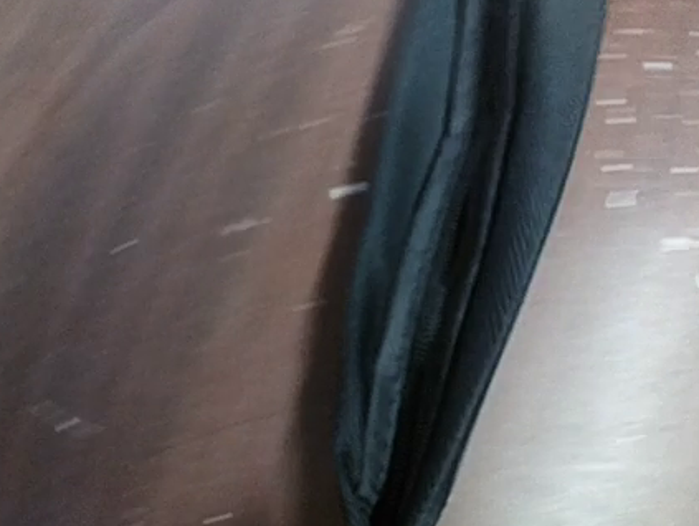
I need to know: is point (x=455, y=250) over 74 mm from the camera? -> yes
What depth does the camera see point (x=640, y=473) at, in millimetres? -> approximately 112 mm
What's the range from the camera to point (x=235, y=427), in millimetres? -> approximately 120 mm
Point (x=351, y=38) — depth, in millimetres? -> approximately 147 mm
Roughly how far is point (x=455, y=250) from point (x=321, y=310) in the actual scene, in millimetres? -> approximately 33 mm
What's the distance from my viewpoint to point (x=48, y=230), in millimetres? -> approximately 135 mm
